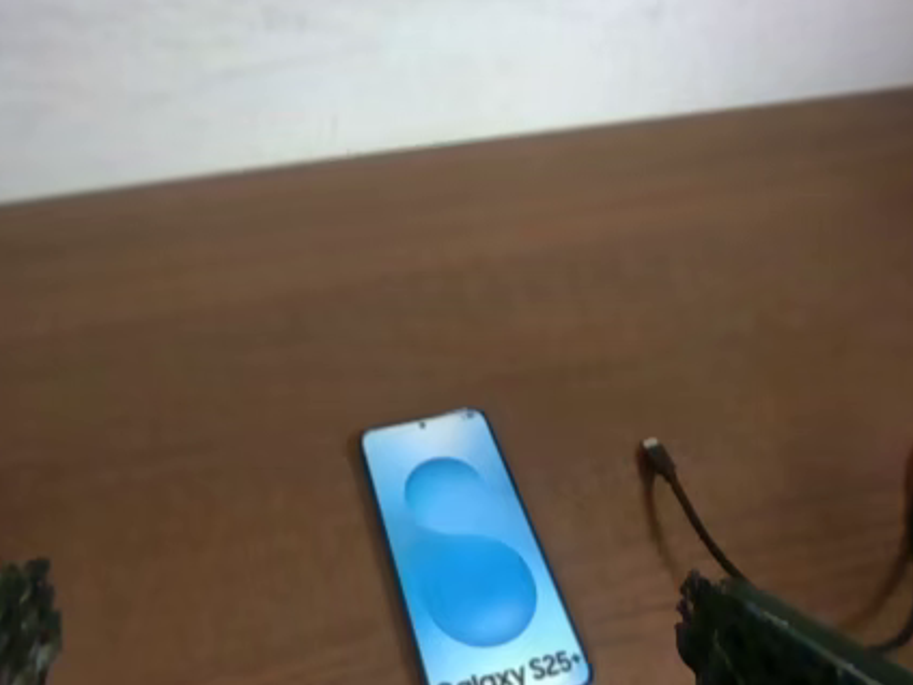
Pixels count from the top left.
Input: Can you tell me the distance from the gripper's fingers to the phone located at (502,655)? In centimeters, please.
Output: 25.1
